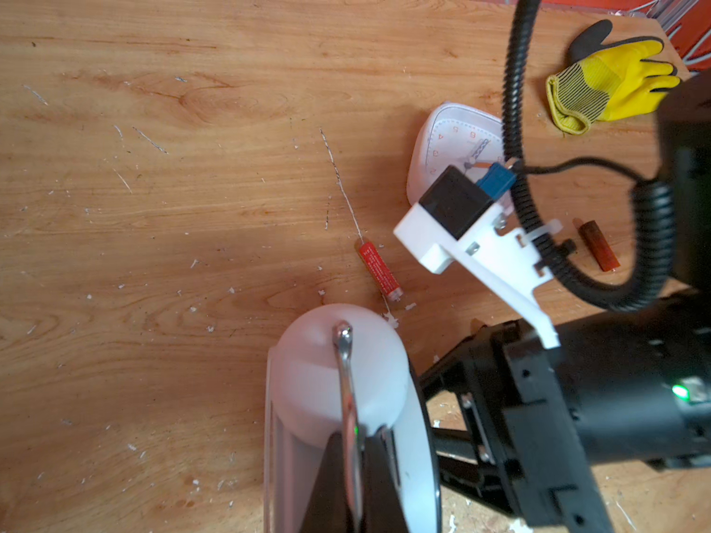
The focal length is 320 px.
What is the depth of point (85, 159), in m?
0.23
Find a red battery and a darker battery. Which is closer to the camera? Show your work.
Red battery: pixel (380, 271), depth ≈ 24.5 cm
Darker battery: pixel (598, 245), depth ≈ 30.7 cm
Compare the depths: 24.5 < 30.7
Closer to the camera: red battery
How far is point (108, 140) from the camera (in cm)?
24.4
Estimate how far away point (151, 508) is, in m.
0.18
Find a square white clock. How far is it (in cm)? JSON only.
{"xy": [448, 142], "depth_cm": 27.2}
